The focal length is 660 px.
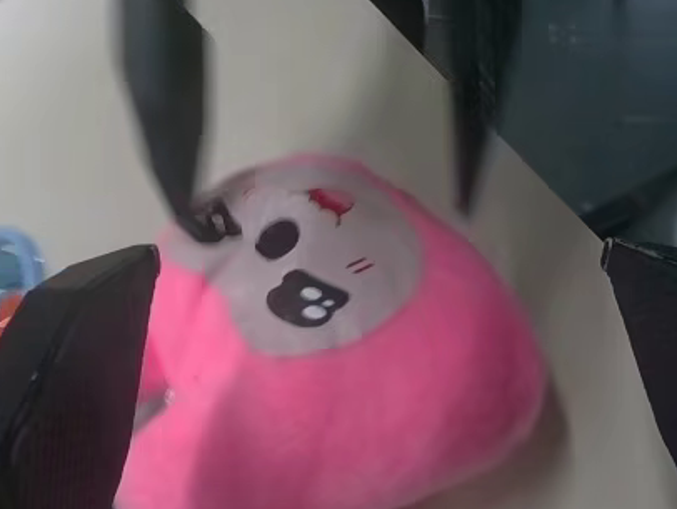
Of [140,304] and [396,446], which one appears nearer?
[140,304]

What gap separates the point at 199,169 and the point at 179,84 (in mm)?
20

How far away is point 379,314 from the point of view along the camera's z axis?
0.464 feet

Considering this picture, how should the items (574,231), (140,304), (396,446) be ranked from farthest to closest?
(574,231)
(396,446)
(140,304)

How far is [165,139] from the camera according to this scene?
0.144 metres

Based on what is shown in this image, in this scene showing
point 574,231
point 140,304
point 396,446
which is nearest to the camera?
point 140,304

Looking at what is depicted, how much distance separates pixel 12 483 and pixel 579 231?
0.678 ft

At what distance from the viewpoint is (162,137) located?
0.144 meters

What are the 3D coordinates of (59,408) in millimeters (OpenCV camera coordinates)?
(-27, 15, 64)

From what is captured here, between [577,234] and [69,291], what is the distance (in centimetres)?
19.0

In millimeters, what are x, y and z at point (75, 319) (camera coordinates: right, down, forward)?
(-28, 7, 69)

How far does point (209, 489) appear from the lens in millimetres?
127

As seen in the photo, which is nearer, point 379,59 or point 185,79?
point 185,79

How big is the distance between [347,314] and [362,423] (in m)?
0.023

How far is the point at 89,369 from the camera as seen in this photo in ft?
0.233

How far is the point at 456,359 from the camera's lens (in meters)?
0.135

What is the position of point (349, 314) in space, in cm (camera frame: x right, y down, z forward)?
(0.2, 1.3, 14.2)

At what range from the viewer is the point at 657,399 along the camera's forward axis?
91mm

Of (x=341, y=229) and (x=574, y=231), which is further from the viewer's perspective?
(x=574, y=231)

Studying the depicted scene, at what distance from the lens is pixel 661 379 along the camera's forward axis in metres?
0.089

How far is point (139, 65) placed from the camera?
142mm

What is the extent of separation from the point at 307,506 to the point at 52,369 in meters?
0.079
